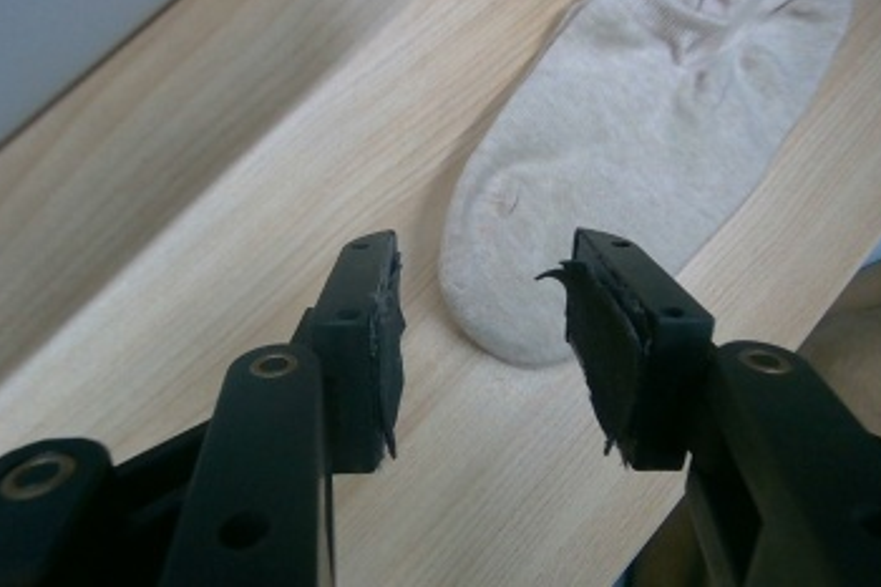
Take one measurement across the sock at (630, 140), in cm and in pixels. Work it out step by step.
True size ≈ 8.6 cm
Opposite edges: (532, 71), (732, 212)
Size in the image = sqrt((732 - 532)^2 + (212 - 71)^2) = 245 px
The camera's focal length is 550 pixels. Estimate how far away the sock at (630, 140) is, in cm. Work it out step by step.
Distance = focal length * true size / size in the image = 550 * 8.6 / 245 = 19.3 cm
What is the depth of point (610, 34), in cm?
18.6
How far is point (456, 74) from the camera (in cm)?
17.6
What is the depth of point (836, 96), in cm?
20.4
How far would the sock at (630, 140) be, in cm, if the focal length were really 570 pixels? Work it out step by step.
Distance = focal length * true size / size in the image = 570 * 8.6 / 245 = 20.0 cm
